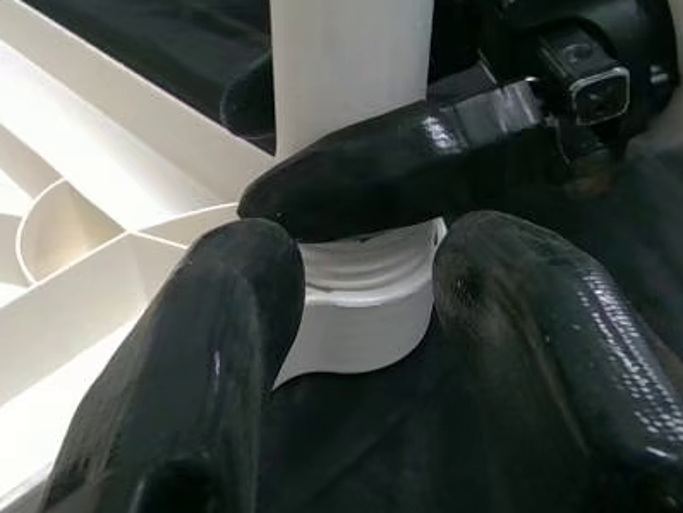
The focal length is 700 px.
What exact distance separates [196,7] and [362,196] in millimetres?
279

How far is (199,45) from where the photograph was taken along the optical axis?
34.2cm

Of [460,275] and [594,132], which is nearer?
[460,275]

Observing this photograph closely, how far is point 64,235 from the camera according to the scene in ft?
0.670

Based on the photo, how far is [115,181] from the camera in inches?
8.89

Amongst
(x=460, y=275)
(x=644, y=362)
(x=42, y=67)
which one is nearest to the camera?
(x=644, y=362)

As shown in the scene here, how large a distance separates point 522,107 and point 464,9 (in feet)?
0.145

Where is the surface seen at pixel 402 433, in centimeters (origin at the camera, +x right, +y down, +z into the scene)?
(1.7, 5.1, 20.5)

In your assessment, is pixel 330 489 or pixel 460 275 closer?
pixel 460 275

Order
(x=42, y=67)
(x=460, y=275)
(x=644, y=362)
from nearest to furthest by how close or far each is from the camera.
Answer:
(x=644, y=362) < (x=460, y=275) < (x=42, y=67)

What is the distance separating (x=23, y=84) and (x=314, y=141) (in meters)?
0.175

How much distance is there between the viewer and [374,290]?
189mm

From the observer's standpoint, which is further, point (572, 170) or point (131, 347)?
point (572, 170)

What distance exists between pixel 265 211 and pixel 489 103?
0.056 m

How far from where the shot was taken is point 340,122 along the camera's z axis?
0.511ft

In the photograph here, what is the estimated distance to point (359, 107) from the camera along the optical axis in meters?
0.154

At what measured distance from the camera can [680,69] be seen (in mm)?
155

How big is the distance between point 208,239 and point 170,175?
0.476 feet

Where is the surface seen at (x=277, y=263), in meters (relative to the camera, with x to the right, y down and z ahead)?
(-0.008, 0.001, 0.087)

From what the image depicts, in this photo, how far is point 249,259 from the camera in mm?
83

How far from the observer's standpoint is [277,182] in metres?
0.158

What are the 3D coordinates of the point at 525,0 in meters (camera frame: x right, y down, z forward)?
(0.041, -0.057, 0.153)

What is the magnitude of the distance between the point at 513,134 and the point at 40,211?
0.450 feet
